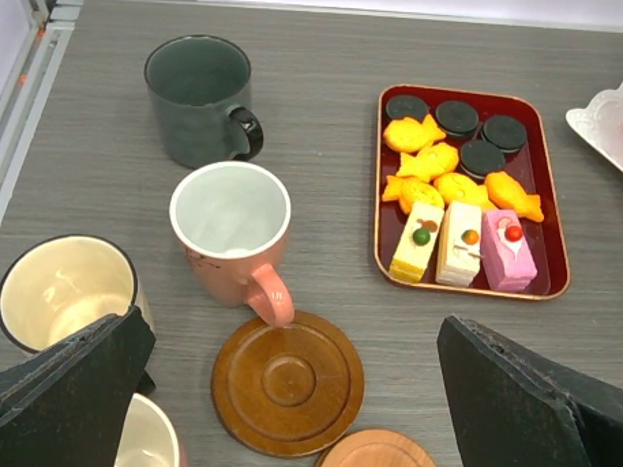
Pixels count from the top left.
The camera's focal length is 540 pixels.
> Which way — left or right — should the gripper slide to line up with the pink mug seen at (231,204)?
left
> For the pink mug seen at (231,204) to reach the dark green mug seen at (198,75), which vertical direction in the image does it need to move?
up
> If the gripper stays perfectly still, does the dark green mug seen at (198,75) have to move to the right to line up with it? (yes/no)
yes
> Would the gripper fingertips undershoot the dark green mug seen at (198,75) given a forward move of 20 inches? (yes/no)
no
